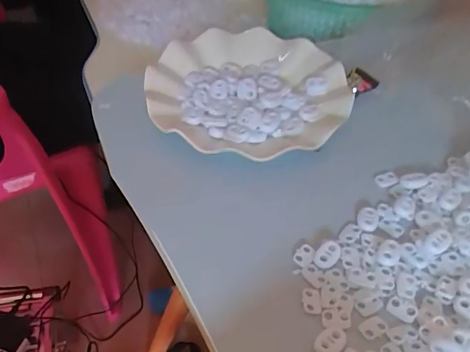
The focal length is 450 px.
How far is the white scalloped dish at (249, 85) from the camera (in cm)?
41.5
